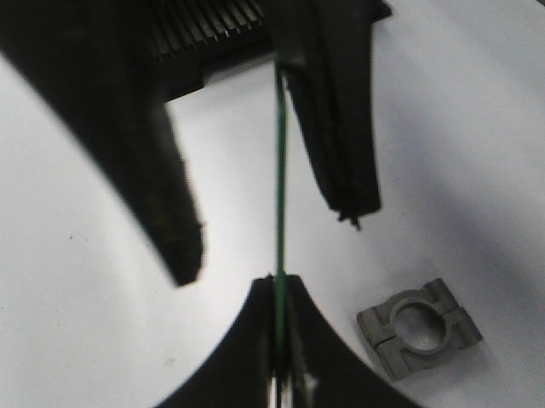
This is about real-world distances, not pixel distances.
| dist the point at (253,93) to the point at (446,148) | 0.154 m |
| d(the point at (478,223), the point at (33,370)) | 0.281 m |
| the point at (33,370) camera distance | 0.248 m |
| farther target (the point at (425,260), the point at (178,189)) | The point at (425,260) |
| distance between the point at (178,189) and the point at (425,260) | 0.209 m |
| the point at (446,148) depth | 0.294 m |
